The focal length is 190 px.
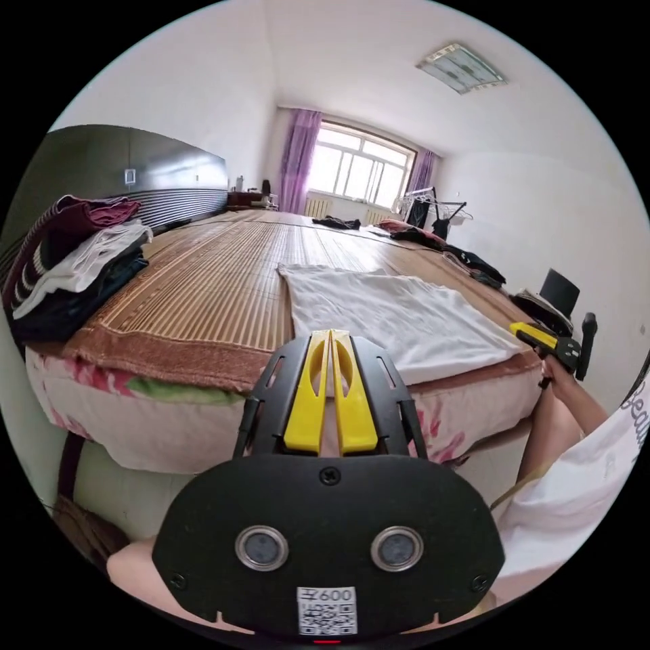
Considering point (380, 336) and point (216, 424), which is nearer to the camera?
point (216, 424)

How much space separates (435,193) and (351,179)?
2.106 metres

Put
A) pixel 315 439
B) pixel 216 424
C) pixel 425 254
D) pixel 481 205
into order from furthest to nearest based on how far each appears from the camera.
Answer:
pixel 481 205 > pixel 425 254 > pixel 216 424 > pixel 315 439

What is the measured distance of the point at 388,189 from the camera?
149.98 inches

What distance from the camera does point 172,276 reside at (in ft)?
1.162

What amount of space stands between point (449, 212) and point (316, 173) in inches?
116.19

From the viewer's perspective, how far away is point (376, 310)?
0.404 meters

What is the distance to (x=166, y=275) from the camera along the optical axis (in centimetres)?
35.3

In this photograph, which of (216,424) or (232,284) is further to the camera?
(232,284)

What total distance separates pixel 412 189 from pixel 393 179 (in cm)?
53.3

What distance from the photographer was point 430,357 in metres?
0.315

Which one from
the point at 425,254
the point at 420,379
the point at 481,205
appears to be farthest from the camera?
the point at 481,205

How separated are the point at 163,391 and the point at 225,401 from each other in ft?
0.256

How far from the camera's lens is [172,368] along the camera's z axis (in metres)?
0.181

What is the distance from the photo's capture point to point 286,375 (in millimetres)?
90

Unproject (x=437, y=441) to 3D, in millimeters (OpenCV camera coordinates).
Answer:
(170, 170, 245)

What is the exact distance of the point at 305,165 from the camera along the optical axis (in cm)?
320.5

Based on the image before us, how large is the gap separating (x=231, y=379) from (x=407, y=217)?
13.586ft

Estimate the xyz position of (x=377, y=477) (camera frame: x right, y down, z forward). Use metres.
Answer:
(0.014, 0.042, 0.046)

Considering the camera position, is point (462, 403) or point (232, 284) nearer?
point (462, 403)

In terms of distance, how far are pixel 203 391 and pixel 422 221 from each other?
3889 mm

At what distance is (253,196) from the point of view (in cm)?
201.3

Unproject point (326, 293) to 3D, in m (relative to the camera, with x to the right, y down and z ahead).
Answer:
(-0.004, -0.087, 0.427)
